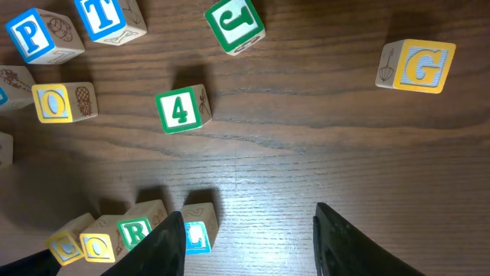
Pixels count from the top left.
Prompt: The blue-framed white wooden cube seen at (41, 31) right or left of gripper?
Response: left

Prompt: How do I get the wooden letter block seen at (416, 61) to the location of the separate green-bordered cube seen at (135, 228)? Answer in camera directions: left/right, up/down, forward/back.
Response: left by 19.7 cm / down by 12.3 cm / forward by 5.8 cm

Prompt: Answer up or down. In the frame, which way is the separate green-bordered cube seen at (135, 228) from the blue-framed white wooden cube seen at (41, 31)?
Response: down

